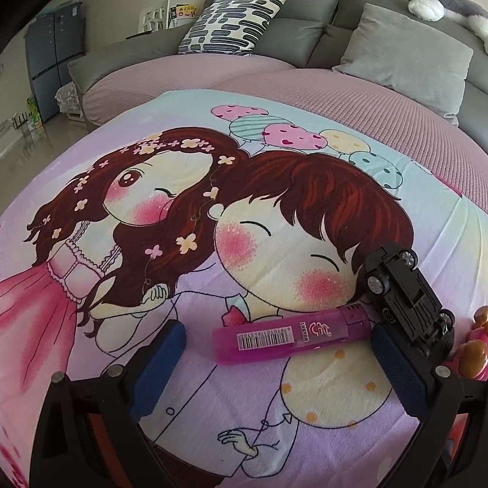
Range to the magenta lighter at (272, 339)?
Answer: 4.1in
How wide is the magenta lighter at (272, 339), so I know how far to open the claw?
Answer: 0.7in
